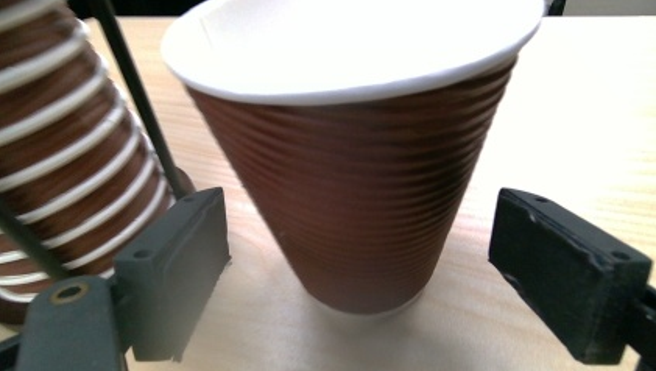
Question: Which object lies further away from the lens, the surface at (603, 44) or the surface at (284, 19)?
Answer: The surface at (603, 44).

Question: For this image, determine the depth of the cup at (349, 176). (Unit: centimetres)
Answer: 7.2 centimetres.

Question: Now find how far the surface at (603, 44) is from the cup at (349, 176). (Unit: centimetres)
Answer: 33.9 centimetres.

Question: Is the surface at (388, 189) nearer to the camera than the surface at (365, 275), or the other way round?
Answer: The surface at (388, 189).

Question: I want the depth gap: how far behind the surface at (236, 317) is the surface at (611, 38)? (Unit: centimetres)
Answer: 15.5 centimetres.

